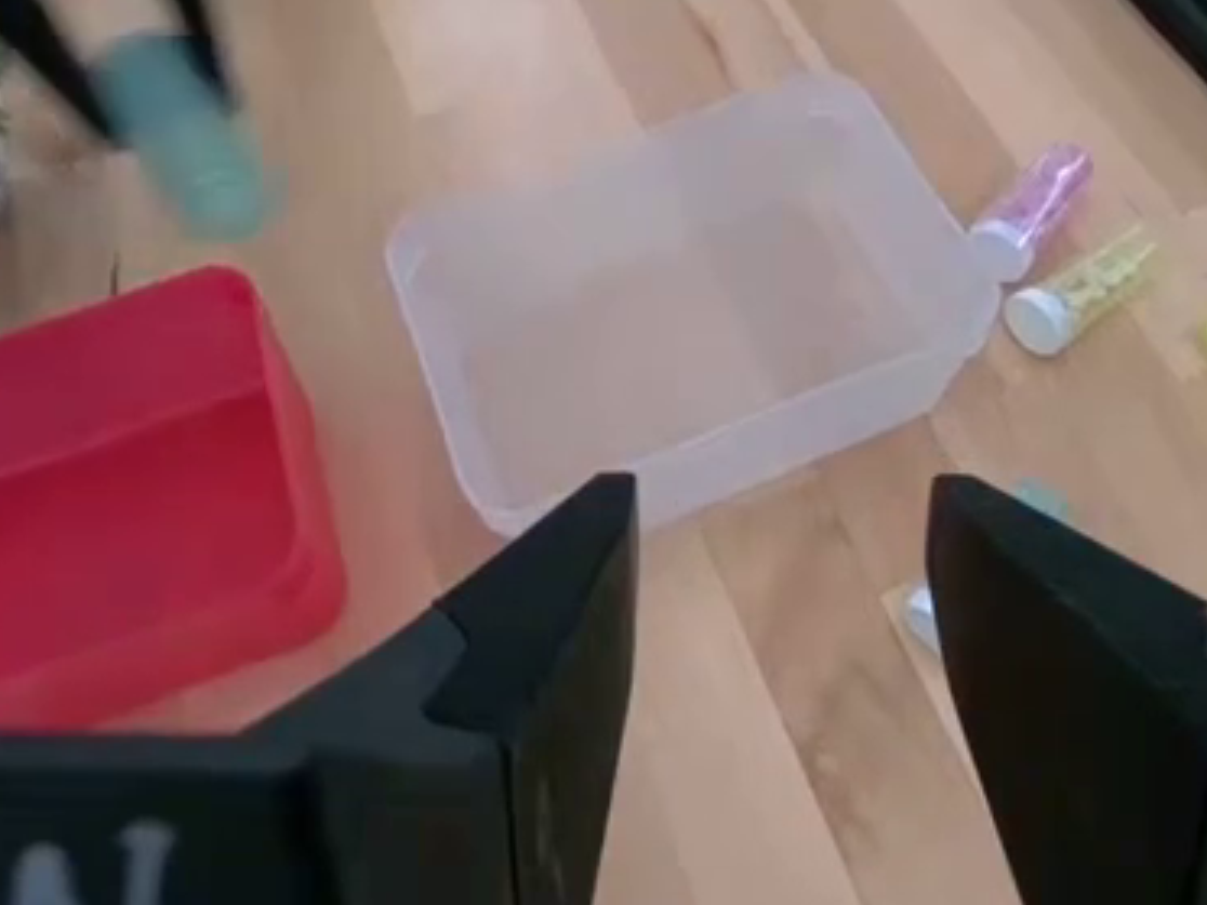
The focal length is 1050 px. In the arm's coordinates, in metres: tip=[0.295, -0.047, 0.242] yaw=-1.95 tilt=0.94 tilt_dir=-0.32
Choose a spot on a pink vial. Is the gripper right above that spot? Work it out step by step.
Pink vial: pixel (1036, 199)
Spot straight below the gripper: (778, 871)
Offset right in the image ≈ 0.114 m
Offset up in the image ≈ 0.238 m
Image right, in the arm's axes = (cos(yaw), sin(yaw)) = (cos(-1.95), sin(-1.95)) = (-0.370, -0.929)
Image up, in the arm's axes = (-sin(yaw), cos(yaw)) = (0.929, -0.370)
Move = offset right * image right + offset up * image up = 0.114 * (-0.370, -0.929) + 0.238 * (0.929, -0.370) = (0.179, -0.194) m
New position = tip + move = (0.295, -0.047) + (0.179, -0.194) = (0.474, -0.241) m
Length of the move = sqrt(0.179^2 + (-0.194)^2) = 0.264 m
Lined up (within 0.02 m)? 0.264 >= 0.02, so no
